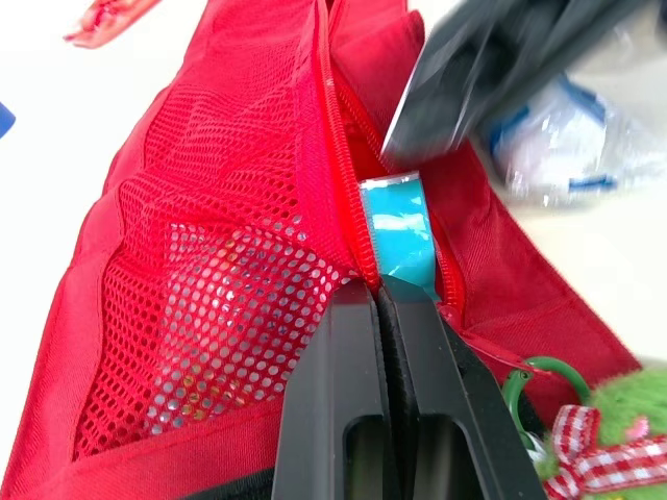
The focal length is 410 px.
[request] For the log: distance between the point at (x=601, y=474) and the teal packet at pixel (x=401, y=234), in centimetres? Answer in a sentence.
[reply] The distance separating the point at (x=601, y=474) and the teal packet at pixel (x=401, y=234) is roughly 7.0 centimetres.
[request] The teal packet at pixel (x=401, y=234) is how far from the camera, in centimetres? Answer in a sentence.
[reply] The estimated depth of the teal packet at pixel (x=401, y=234) from the camera is 11.7 centimetres.
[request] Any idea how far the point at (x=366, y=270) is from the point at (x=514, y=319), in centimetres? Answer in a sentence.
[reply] From the point at (x=366, y=270) to the point at (x=514, y=319) it is 5.2 centimetres.
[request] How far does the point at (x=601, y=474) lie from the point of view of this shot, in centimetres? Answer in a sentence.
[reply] The range from the camera to the point at (x=601, y=474) is 7.4 centimetres.
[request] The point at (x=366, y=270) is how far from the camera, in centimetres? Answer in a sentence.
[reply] The estimated depth of the point at (x=366, y=270) from the camera is 9.4 centimetres.
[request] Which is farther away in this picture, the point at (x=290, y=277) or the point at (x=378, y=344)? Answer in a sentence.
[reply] Between the point at (x=290, y=277) and the point at (x=378, y=344), the greater distance from the camera belongs to the point at (x=290, y=277).
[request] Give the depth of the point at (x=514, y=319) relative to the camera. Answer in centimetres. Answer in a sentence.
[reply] The point at (x=514, y=319) is at a depth of 11.6 centimetres.
